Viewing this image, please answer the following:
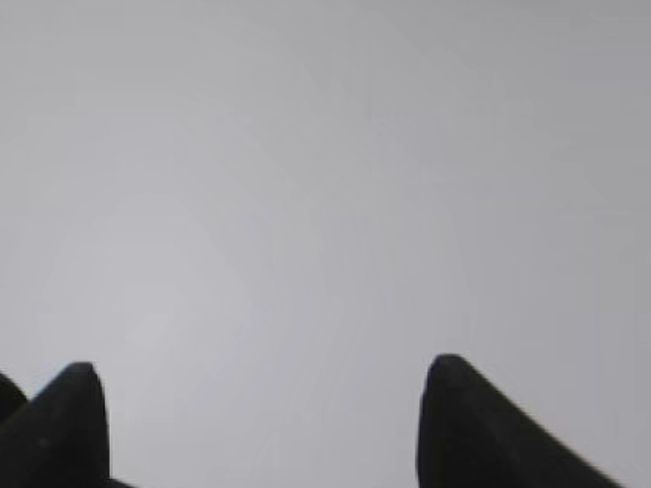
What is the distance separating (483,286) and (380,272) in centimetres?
4.9

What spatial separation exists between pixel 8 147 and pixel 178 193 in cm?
8.9

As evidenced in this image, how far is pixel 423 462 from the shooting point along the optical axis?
12.2cm

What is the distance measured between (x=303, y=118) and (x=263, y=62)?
4.2cm

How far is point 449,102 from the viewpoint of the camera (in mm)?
411

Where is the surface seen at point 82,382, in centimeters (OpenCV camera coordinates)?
(-3.5, 2.0, 10.7)

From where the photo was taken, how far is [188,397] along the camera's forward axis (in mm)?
322

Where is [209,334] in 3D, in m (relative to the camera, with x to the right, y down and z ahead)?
(-0.052, 0.041, 0.336)

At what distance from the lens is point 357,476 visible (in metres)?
0.313

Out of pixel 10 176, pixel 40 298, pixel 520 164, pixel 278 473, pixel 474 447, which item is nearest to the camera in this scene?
pixel 474 447

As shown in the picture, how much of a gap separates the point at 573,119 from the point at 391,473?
0.704ft

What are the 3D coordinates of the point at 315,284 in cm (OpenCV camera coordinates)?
(-0.5, 1.9, 35.3)

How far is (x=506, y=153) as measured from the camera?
398 millimetres

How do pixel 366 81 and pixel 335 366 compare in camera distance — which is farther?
pixel 366 81

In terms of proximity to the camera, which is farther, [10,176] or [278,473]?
[10,176]

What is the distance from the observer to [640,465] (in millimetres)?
328

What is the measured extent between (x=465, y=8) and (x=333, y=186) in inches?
5.72

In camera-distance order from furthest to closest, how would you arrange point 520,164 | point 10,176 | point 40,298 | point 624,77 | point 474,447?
point 624,77
point 520,164
point 10,176
point 40,298
point 474,447

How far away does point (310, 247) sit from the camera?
1.186 ft

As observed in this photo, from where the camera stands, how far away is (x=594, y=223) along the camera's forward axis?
38.4 cm

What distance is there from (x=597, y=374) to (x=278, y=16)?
0.252 metres

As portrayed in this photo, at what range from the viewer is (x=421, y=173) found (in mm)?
388

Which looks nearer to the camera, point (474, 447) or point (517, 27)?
point (474, 447)
